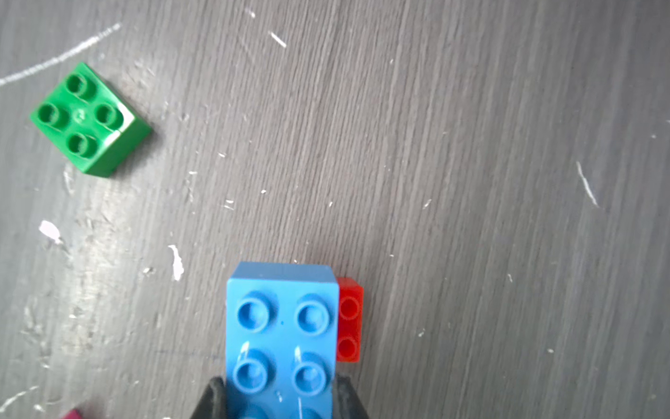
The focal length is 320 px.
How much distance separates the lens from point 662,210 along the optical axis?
195 mm

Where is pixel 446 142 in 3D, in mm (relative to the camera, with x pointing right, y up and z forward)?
(54, 31, 171)

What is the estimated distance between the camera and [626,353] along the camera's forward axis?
0.190m

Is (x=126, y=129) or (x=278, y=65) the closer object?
(x=126, y=129)

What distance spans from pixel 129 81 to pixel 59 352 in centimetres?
12.4

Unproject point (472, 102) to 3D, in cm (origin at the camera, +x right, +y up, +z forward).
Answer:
(6.8, 5.0, 17.4)

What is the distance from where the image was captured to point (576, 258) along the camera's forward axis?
185mm

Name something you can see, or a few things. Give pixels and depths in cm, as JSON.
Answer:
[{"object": "red brick", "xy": [350, 319], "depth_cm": 13.9}, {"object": "blue brick", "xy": [281, 344], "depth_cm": 8.7}]

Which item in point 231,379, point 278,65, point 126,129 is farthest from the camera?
point 278,65

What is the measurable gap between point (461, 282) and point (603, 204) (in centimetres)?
8.5

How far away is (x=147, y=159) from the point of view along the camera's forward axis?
14.0 centimetres

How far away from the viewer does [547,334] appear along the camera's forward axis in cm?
18.1

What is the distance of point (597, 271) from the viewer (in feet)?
0.614

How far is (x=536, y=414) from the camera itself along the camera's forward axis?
0.180 meters

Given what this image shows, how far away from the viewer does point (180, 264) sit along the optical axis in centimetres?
14.3

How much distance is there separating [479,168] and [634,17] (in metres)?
0.112

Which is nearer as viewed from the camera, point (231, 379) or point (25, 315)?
point (231, 379)

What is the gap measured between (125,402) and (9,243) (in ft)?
0.291
